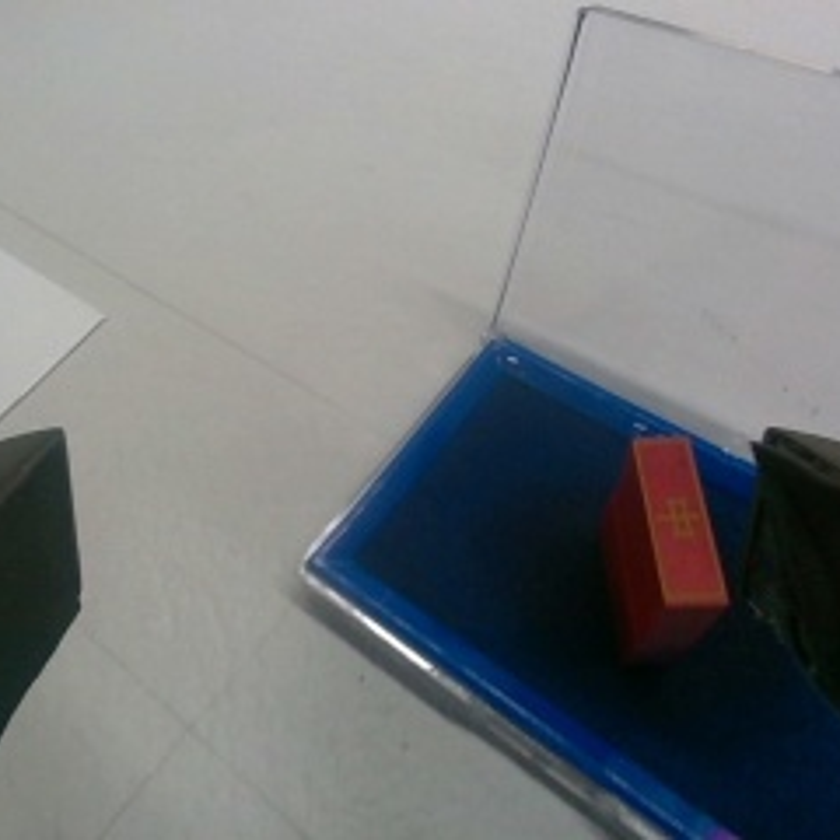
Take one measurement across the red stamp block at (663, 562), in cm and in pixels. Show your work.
Physical span ≈ 4.1 cm
Edges: (640, 435), (679, 648)
Span in the image = √((679 - 640)² + (648 - 435)²) = 217 px
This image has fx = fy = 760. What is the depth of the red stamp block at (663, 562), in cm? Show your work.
Depth = focal length × physical span / span in the image = 760 × 4.1 / 217 = 14.4 cm
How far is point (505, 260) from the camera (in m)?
0.245
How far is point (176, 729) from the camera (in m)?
0.182
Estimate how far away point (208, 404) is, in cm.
23.2
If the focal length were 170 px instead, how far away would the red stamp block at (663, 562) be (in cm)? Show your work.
Depth = focal length × physical span / span in the image = 170 × 4.1 / 217 = 3.2 cm
